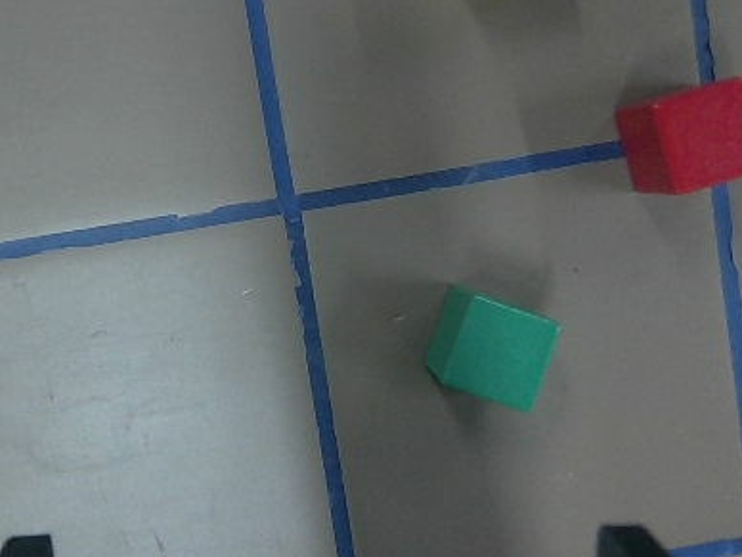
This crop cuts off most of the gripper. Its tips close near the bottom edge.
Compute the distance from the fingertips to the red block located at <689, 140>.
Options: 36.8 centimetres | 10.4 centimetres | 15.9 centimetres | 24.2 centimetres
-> 36.8 centimetres
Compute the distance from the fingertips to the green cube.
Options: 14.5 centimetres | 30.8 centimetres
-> 30.8 centimetres
